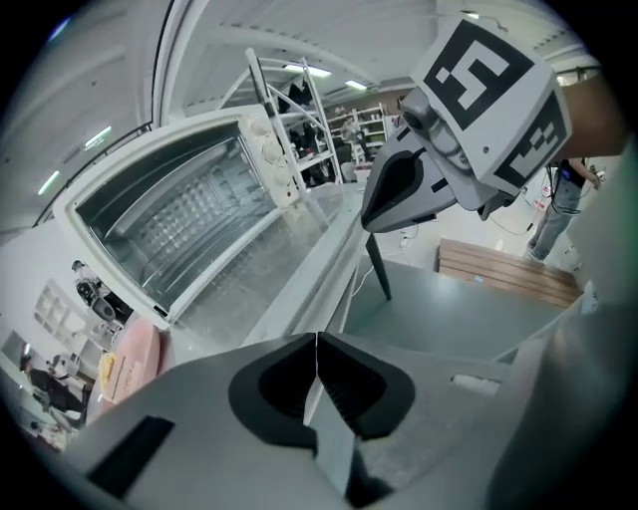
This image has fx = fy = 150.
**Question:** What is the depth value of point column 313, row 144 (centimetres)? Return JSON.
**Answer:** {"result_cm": 142.9}

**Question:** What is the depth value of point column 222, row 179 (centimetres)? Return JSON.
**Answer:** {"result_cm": 36.2}

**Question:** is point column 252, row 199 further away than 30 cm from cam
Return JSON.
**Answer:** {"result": true}

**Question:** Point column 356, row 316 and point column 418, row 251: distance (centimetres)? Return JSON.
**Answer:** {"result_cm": 110.0}

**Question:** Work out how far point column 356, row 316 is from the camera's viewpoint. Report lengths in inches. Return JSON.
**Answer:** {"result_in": 36.3}

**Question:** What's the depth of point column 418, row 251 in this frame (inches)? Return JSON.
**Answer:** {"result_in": 58.1}

